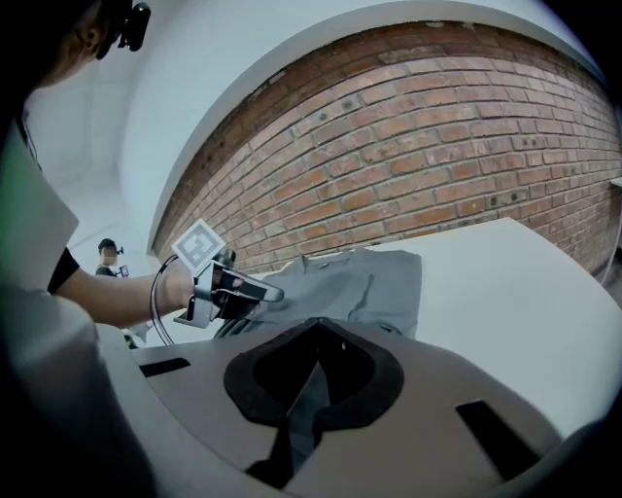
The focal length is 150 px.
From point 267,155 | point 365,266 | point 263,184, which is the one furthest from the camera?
point 263,184

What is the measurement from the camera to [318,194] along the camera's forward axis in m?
0.494

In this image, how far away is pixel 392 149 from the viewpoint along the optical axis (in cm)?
36.0

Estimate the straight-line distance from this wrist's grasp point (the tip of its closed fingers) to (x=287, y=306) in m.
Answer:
0.225

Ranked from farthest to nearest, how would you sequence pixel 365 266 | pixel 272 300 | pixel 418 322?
pixel 365 266 > pixel 272 300 > pixel 418 322

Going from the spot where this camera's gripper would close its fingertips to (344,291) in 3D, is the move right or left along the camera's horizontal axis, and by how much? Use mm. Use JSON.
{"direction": "right", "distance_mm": 58}

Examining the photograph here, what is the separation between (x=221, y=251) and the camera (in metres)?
0.196

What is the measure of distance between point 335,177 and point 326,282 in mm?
337

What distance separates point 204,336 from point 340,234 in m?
0.563

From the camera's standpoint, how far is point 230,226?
27.78 inches

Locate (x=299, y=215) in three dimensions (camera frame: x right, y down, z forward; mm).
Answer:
(-72, -128, 552)

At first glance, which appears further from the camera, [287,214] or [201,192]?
[201,192]

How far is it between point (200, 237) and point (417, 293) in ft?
1.121

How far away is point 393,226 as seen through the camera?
1.504 feet

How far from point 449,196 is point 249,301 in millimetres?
599

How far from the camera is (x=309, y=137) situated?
416 millimetres

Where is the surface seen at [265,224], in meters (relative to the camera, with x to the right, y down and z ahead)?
(-0.235, -0.109, 0.624)

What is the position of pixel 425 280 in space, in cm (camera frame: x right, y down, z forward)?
(19.6, 5.9, 23.2)

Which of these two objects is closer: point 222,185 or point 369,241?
point 369,241

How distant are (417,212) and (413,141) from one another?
0.219 metres

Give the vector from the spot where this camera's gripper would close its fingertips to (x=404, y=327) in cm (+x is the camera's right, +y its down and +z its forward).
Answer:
(11.5, 4.6, 4.9)

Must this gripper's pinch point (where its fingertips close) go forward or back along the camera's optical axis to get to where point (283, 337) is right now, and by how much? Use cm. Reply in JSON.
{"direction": "back", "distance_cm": 3.0}

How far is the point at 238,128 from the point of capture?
46.2cm

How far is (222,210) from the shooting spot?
0.681 metres

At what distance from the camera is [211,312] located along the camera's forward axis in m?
0.185

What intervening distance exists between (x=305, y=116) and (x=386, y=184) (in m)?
0.348
